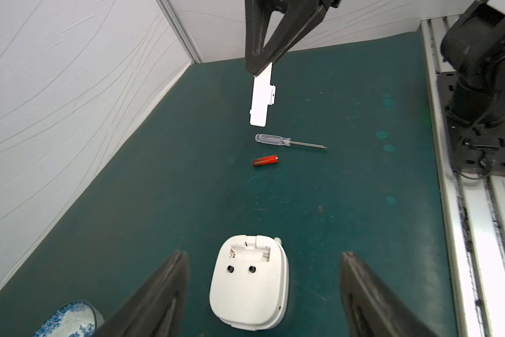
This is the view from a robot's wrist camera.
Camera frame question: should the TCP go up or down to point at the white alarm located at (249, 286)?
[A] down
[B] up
A
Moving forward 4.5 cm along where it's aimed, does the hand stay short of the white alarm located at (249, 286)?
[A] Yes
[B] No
A
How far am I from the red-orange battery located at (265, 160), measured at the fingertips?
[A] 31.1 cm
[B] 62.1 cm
A
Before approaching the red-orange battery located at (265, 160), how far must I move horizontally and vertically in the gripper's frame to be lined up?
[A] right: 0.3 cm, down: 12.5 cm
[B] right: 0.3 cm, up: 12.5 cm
A
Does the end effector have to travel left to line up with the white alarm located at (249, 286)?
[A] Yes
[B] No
A
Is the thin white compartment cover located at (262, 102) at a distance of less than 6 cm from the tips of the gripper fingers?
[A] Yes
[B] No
B
